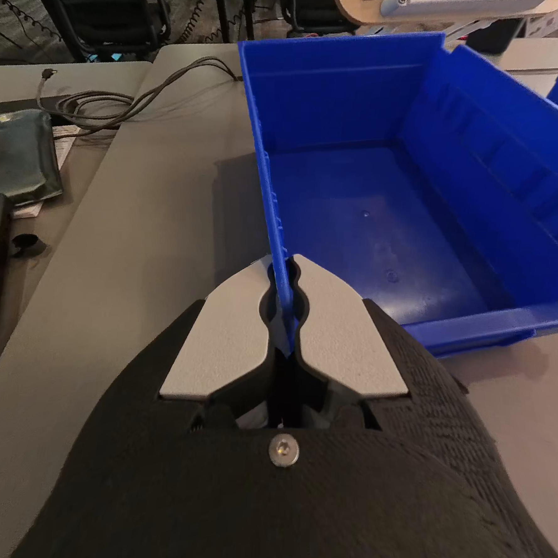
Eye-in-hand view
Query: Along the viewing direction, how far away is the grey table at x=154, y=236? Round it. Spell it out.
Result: ten inches
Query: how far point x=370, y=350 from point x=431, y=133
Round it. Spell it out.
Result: twelve inches
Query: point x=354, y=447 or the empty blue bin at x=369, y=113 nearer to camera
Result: point x=354, y=447
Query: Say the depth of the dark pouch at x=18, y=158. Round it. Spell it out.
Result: thirteen inches
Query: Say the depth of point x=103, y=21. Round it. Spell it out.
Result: fifty-six inches
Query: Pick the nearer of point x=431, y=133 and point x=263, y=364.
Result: point x=263, y=364
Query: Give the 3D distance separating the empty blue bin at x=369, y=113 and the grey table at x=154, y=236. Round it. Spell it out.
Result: eleven inches
